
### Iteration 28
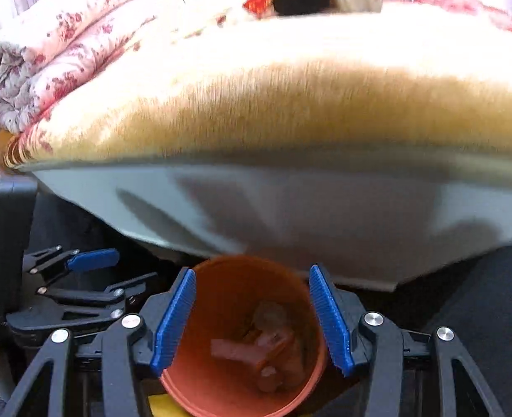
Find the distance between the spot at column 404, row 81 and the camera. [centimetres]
10.6 cm
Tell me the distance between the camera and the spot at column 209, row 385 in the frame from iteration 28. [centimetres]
33.4 cm
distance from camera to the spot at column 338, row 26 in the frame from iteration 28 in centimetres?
14.8 cm

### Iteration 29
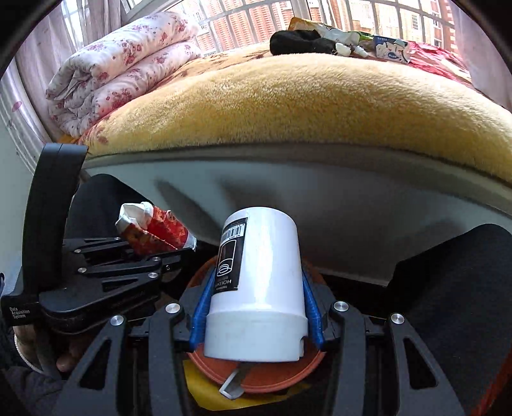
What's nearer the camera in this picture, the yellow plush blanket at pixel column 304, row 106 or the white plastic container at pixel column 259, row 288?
The white plastic container

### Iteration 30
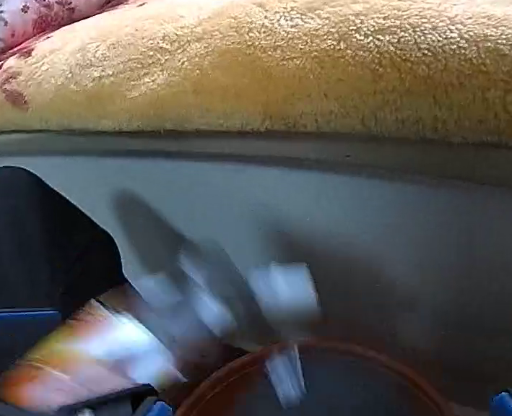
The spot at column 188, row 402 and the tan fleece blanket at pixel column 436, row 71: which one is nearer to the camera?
The tan fleece blanket at pixel column 436, row 71
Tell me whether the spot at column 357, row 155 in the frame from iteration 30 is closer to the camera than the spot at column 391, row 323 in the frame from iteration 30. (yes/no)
Yes

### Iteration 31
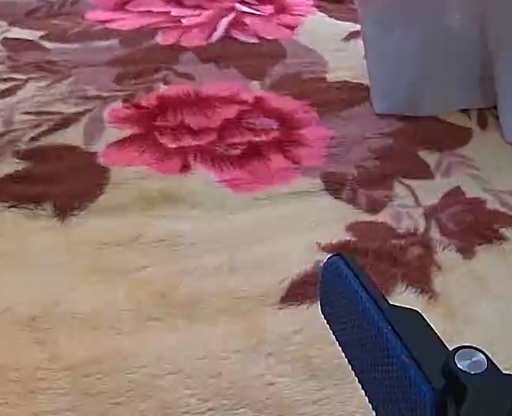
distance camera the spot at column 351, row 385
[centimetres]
22.1 cm
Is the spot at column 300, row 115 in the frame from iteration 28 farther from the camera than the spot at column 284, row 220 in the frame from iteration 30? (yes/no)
No
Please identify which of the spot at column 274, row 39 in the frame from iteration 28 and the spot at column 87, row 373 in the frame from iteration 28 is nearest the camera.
The spot at column 87, row 373 in the frame from iteration 28
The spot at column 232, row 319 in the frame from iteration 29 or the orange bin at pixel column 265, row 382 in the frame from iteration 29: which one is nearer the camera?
The spot at column 232, row 319 in the frame from iteration 29
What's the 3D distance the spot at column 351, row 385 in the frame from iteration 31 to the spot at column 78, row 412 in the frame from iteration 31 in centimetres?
12.5 cm
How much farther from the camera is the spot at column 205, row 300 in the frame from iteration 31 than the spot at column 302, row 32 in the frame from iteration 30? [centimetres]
6.7 cm
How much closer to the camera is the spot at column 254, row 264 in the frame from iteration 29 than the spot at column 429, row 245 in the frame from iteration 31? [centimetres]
23.3 cm
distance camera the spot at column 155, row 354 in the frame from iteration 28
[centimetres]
6.5 cm
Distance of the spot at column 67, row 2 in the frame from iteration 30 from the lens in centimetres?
54.9 cm
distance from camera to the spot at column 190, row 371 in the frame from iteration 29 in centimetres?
23.4 cm
